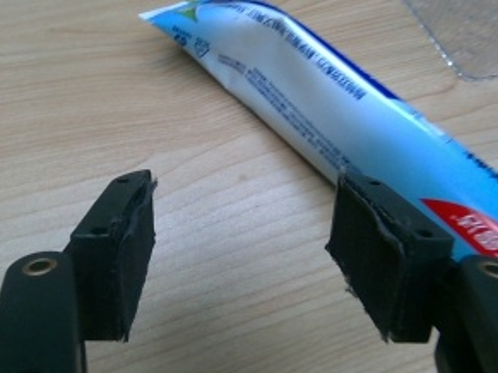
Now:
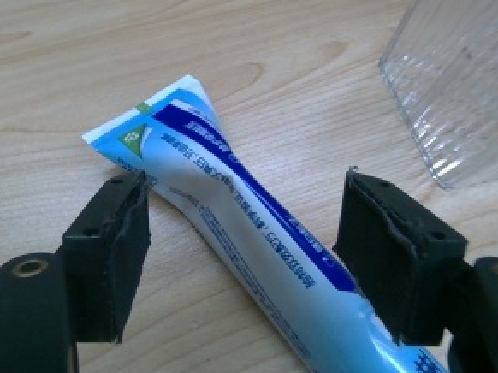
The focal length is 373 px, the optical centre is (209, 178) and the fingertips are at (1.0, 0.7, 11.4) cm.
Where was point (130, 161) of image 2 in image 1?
[185, 27]
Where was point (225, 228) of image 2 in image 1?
[273, 82]
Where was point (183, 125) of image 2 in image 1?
[232, 0]
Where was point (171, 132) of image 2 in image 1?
[221, 4]
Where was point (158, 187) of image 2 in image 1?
[207, 60]
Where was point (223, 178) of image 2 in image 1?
[274, 24]
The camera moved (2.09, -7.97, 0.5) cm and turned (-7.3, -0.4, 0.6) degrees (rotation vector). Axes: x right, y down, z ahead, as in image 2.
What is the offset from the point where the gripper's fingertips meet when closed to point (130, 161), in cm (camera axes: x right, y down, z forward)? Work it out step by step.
Same point in image 1: (185, 27)
Lens distortion: small
Corrected for the turn = (185, 27) rotated by (7.3, 0.4, -0.6) degrees = (184, -31)
Parallax in y = -31 - 161 = -192 px
Pixels from centre = -31 - 178 = -209 px
Depth = (focal length · move down - pixels from centre · move ahead) / parallax = (373 · (-7.97) - (-209) · 0.5) / (-192) = (-2972.81 - (-104.5)) / (-192) = -2868.31 / (-192) = 14.9 cm
Right of the camera = (x - centre x) · depth / focal length = (130 - 209) · 14.9 / 373 = -3.2 cm
Down from the camera = (y - centre y) · depth / focal length = (161 - 178) · 14.9 / 373 = -0.7 cm
Offset = (right, down, depth) - fingertips = (-3.2, -0.7, 14.9) - (1.0, 0.7, 11.4) = (-4.2, -1.4, 3.5) cm
If I closed now, would that point be between the fingertips? no
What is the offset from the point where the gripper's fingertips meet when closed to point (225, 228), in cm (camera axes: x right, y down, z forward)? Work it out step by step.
Same point in image 1: (273, 82)
Lens distortion: small
Corrected for the turn = (273, 82) rotated by (7.3, 0.4, -0.6) degrees = (277, 28)
Parallax in y = 28 - 228 = -200 px
Pixels from centre = 28 - 178 = -150 px
Depth = (focal length · move down - pixels from centre · move ahead) / parallax = (373 · (-7.97) - (-150) · 0.5) / (-200) = (-2972.81 - (-75)) / (-200) = -2897.81 / (-200) = 14.5 cm
Right of the camera = (x - centre x) · depth / focal length = (225 - 209) · 14.5 / 373 = 0.6 cm
Down from the camera = (y - centre y) · depth / focal length = (228 - 178) · 14.5 / 373 = 1.9 cm
Offset = (right, down, depth) - fingertips = (0.6, 1.9, 14.5) - (1.0, 0.7, 11.4) = (-0.4, 1.2, 3.1) cm
If I closed now, would that point be between the fingertips? no
